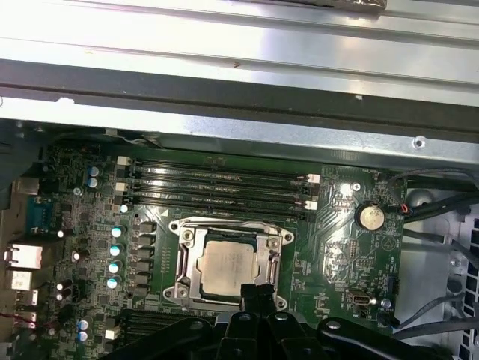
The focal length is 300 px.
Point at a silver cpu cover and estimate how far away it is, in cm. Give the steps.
Pixel: (223, 254)
Endpoints: (177, 261), (278, 269)
Size in pixels = sqrt((278 - 177)^2 + (269 - 261)^2) = 101 px
True size ≈ 8.1 cm
Depth = focal length * true size / size in pixels = 300 * 8.1 / 101 = 24.1 cm
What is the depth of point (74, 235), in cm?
24.3
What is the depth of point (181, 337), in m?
0.103
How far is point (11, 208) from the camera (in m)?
0.216
